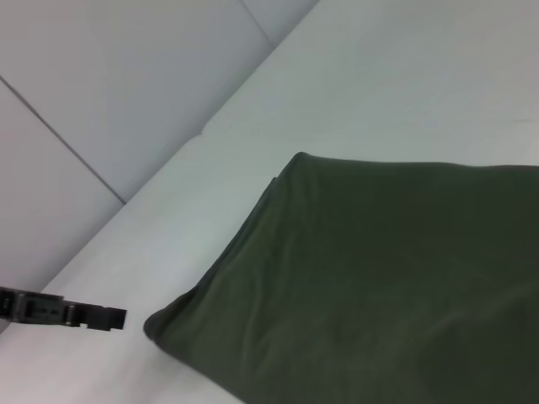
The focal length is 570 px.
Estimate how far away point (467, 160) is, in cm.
46.9
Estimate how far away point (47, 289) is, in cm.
82.9
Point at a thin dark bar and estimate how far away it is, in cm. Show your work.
Pixel: (62, 312)
Edges: (42, 324), (47, 294)
Span in the image = √((47 − 42)² + (324 − 294)²) = 30 px
Physical span ≈ 2.3 cm
Depth = focal length × physical span / span in the image = 570 × 2.3 / 30 = 43.7 cm
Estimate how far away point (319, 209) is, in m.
0.540
